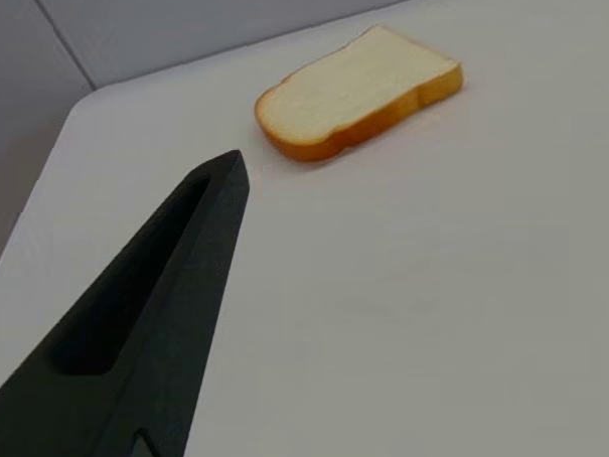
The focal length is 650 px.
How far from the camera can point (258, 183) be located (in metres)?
0.46

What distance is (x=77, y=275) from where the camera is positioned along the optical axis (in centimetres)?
45.1

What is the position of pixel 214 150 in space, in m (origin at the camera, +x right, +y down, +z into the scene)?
(-0.063, -0.059, 0.507)

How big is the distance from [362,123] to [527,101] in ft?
0.37

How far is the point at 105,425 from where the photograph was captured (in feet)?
0.24

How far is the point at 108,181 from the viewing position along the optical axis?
20.64 inches

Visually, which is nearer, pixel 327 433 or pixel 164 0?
pixel 327 433

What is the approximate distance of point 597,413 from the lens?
0.25 m

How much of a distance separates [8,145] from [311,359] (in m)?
0.48

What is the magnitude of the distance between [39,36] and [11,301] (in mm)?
275

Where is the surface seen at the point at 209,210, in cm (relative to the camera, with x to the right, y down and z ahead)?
(-1.4, -0.3, 10.7)

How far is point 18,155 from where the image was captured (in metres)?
0.70

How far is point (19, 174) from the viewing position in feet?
2.33

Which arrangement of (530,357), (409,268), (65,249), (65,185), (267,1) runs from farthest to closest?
(267,1), (65,185), (65,249), (409,268), (530,357)

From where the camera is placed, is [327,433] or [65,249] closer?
[327,433]

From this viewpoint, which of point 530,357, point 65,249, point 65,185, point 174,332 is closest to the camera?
point 174,332

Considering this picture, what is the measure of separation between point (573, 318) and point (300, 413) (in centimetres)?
13.4

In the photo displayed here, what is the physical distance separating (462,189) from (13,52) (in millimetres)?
445

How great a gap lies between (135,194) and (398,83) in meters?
0.20

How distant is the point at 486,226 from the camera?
0.35 metres

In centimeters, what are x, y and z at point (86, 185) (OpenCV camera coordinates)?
(-15.8, -3.3, 53.0)

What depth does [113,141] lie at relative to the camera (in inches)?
22.40

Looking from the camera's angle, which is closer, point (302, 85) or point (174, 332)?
point (174, 332)
